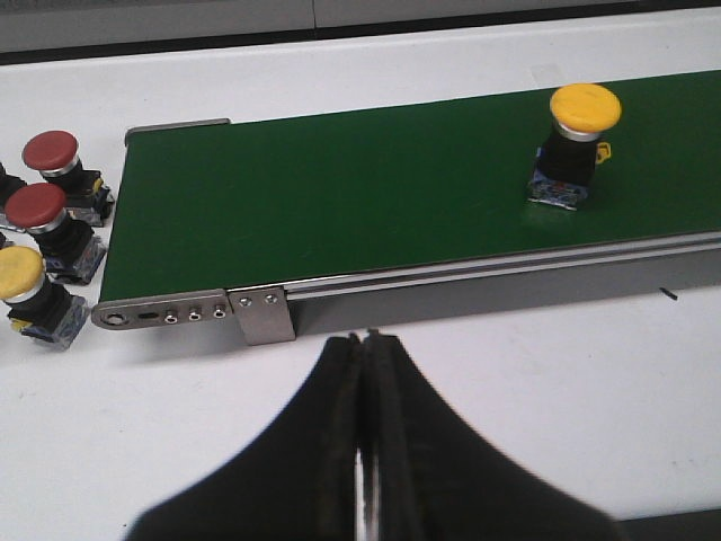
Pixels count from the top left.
Operator: Give the depth of point (x=165, y=504) relative to the camera. Give it in mm. Number only.
Robot: 60
Operator: Give the depth of point (x=661, y=123) relative to the camera. Give it in mm. Number only.
Robot: 408
Operator: Give the depth of point (x=572, y=59) relative to the camera. Give it in mm. Number only.
Robot: 570
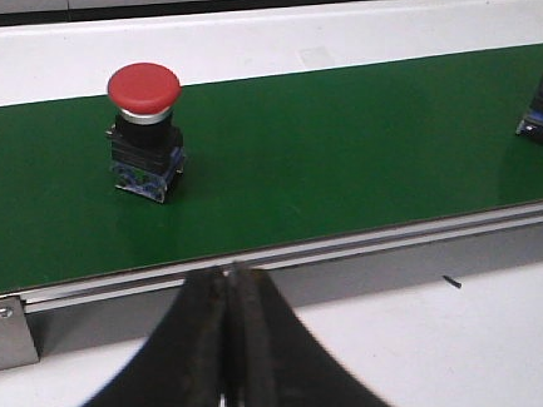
Operator: Give the depth of point (x=399, y=123) relative to the camera. Give it in mm. Number only.
Robot: 424
Operator: Give the depth of point (x=477, y=363) relative to the camera. Give it in mm. Number only.
Robot: 390
Operator: Give the depth of point (x=365, y=202) relative to the camera. Give it in mm. Number only.
Robot: 372
